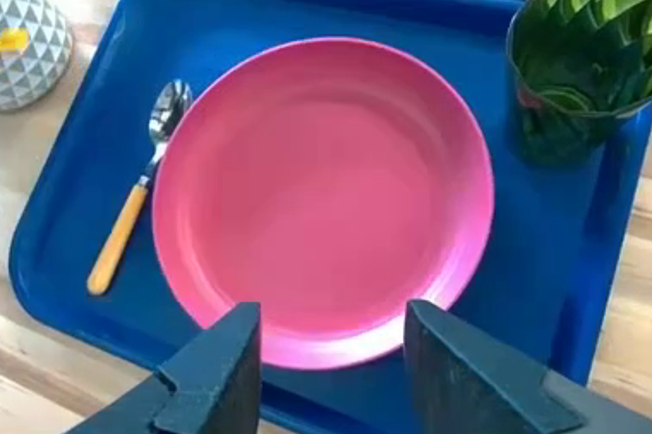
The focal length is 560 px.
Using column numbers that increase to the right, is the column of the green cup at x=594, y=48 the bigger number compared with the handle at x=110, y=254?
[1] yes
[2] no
[1]
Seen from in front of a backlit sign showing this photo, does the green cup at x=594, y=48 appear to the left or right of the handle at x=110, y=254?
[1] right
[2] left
[1]
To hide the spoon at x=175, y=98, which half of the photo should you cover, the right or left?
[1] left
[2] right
[1]
